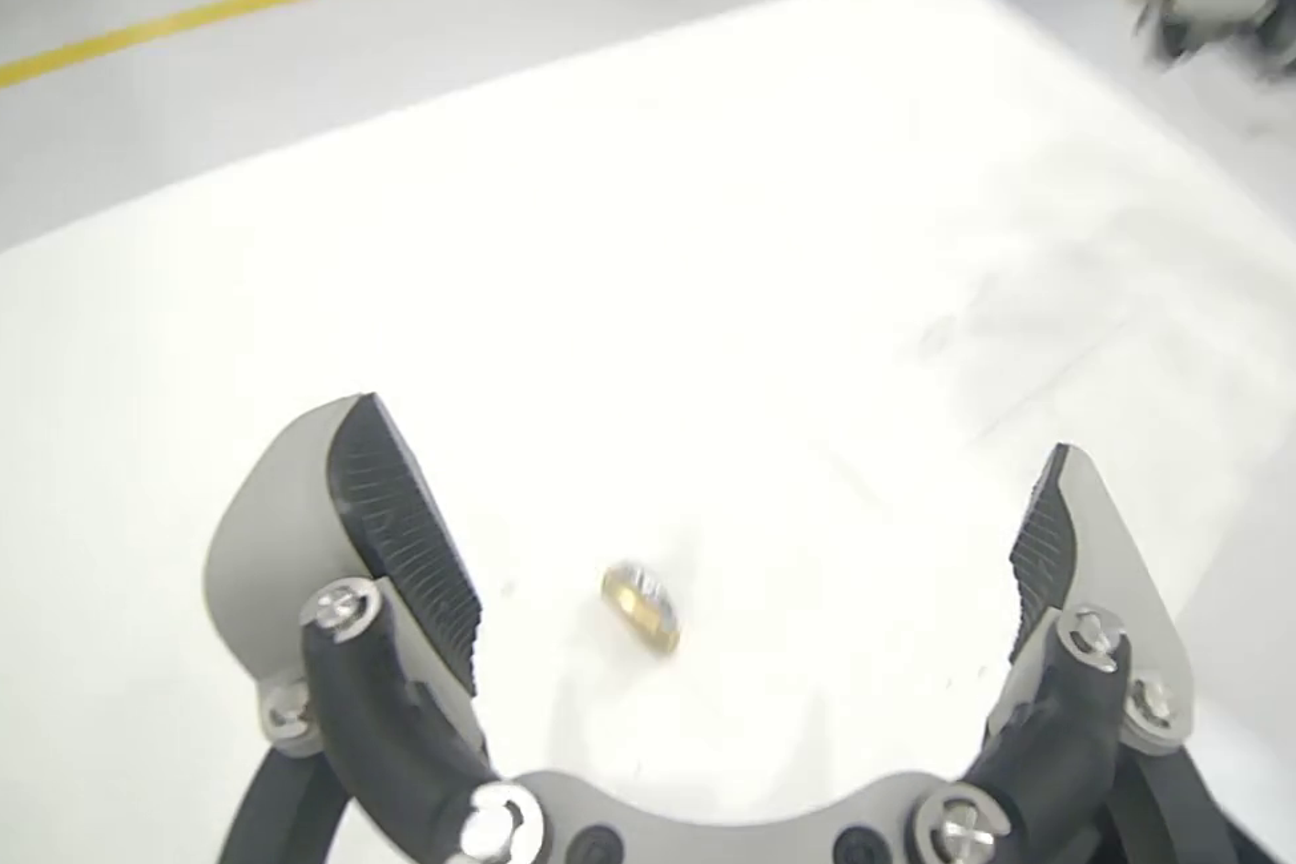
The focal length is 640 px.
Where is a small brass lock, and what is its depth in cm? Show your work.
Location: (639, 611)
Opposite edges: (610, 565), (680, 639)
Apparent size = sqrt((680 - 610)^2 + (639 - 565)^2) = 102 px
Actual size: about 5.0 cm
Distance = focal length * actual size / apparent size = 640 * 5.0 / 102 = 31.4 cm
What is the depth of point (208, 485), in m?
0.304
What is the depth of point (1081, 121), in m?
0.626
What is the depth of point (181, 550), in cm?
28.8
